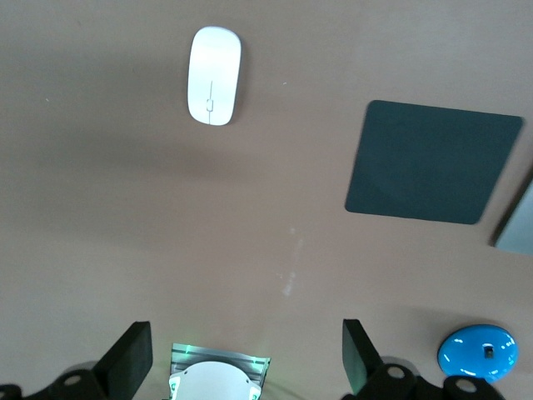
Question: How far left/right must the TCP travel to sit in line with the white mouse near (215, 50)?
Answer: It comes to 5.3 cm to the left.

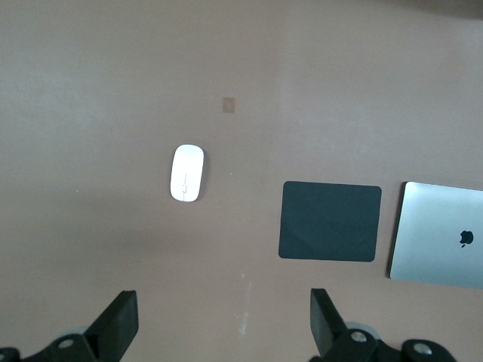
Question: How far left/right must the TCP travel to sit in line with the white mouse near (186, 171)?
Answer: It comes to 10.3 cm to the left.

